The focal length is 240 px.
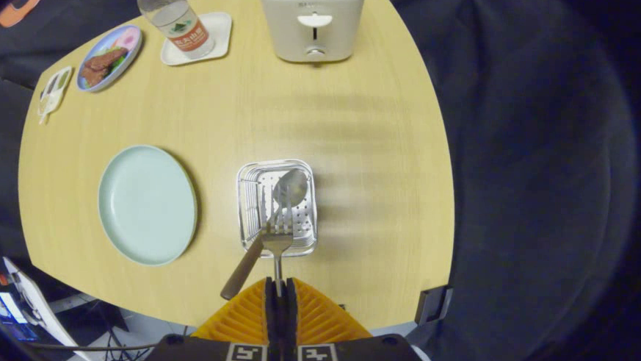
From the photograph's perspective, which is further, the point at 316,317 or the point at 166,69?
the point at 166,69

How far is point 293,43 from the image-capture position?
26.0 centimetres

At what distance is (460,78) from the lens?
496mm

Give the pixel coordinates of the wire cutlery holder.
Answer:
[308,231]

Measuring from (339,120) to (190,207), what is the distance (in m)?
0.25

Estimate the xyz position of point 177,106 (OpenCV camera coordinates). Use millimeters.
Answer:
(-225, -138, 310)

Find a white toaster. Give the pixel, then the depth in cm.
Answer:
(311,4), 17.9 cm

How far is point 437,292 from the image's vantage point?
29.8 centimetres

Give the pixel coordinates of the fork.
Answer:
(279, 240)

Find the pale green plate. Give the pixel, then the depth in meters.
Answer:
(147, 204), 0.291 meters

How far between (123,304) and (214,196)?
0.34 meters

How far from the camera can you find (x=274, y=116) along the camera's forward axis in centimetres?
32.0

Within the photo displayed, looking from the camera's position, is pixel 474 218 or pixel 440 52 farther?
pixel 440 52

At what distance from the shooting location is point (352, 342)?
6.7 centimetres

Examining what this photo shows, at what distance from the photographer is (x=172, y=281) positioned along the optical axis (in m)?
0.29

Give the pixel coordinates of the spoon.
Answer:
(288,187)

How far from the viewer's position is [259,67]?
12.77 inches

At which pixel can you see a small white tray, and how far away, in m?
[220,29], 0.316 m

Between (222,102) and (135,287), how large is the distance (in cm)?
39.9

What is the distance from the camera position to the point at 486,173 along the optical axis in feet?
1.25

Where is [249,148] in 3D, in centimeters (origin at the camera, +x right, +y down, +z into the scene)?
(-9.8, -5.0, 31.4)

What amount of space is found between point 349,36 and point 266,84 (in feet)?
0.49
